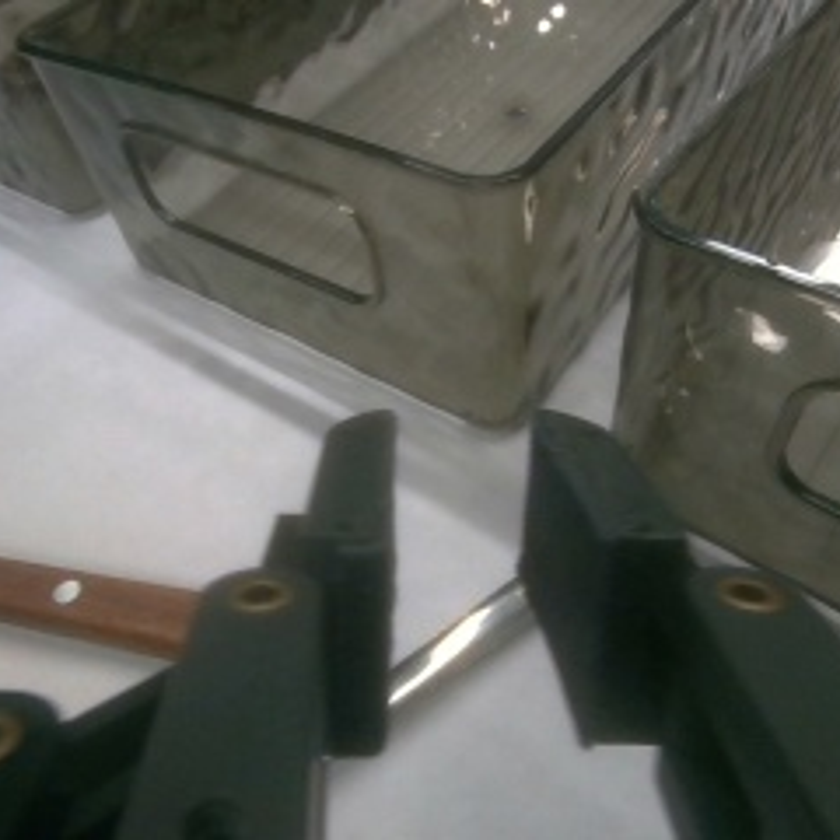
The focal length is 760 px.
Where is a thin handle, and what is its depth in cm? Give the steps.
Location: (110, 610)
Edge pixels: (53, 630), (64, 572)
Apparent span = √((64 − 53)² + (630 − 572)²) = 59 px
Real span ≈ 1.3 cm
Distance = focal length × real span ÷ apparent span = 760 × 1.3 ÷ 59 = 16.7 cm
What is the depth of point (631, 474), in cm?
8.5
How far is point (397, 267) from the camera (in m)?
0.163
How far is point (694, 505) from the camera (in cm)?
16.0
